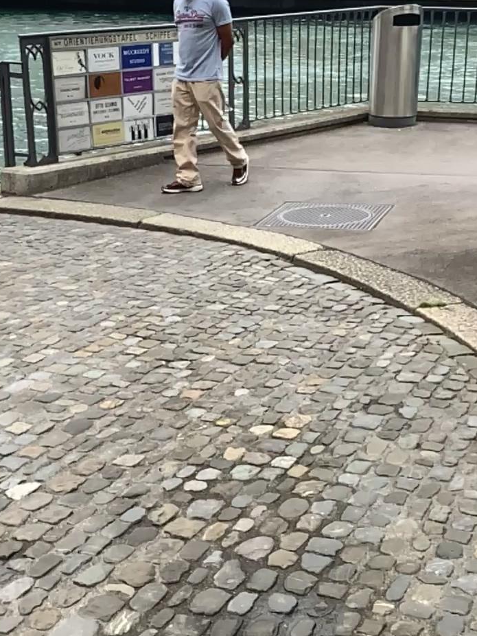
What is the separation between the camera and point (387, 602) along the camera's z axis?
2.89 m

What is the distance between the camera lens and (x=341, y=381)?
4.53 m

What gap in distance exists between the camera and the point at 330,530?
3.28 meters

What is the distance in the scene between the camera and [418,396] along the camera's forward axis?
4.38 m

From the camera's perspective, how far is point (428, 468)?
3.72m

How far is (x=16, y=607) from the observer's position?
2855mm

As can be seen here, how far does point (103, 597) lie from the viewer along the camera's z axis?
291 centimetres

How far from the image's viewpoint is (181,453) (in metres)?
3.83
